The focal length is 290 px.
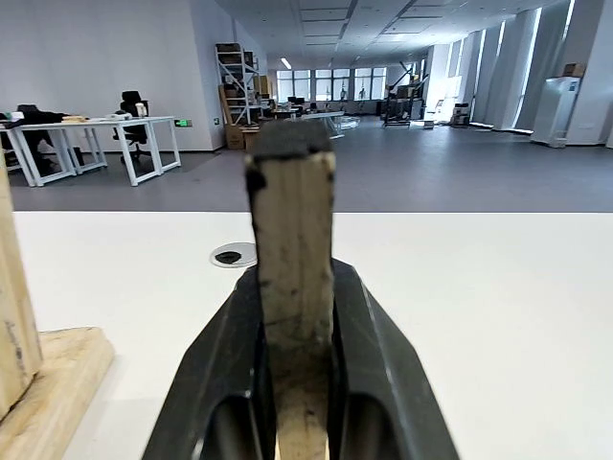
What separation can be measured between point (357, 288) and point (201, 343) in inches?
1.42

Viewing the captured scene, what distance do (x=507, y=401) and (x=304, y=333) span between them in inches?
6.62

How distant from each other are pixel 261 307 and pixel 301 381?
0.062 feet

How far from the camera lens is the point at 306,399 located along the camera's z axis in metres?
0.06

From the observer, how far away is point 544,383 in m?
0.17

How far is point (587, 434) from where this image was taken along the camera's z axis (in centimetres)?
14.4

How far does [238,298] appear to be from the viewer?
67 millimetres

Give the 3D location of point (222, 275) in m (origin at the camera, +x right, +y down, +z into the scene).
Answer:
(-0.077, 0.026, 0.282)

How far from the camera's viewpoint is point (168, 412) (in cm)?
5.4

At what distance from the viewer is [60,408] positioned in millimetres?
137

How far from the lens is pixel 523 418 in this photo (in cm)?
15.3

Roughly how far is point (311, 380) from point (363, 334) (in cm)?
1.6

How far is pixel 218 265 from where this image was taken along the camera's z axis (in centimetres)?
29.4

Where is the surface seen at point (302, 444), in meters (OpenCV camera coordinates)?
(0.000, 0.046, 0.069)

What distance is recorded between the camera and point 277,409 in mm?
65

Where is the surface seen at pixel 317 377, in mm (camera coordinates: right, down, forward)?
(3, 27, 61)

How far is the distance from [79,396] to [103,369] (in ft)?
0.09
